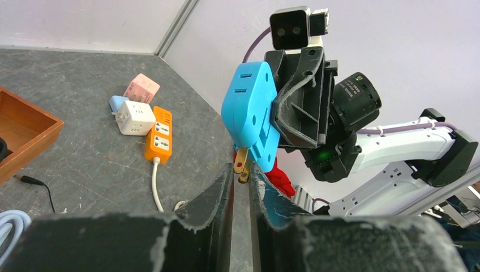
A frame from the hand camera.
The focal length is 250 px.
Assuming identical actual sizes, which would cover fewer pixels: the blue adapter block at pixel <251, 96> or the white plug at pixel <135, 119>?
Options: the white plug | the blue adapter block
the white plug
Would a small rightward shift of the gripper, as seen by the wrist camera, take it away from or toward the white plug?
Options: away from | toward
away from
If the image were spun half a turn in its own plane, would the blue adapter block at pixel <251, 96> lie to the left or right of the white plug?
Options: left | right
left
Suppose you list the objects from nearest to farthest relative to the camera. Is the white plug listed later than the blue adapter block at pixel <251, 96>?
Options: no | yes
yes
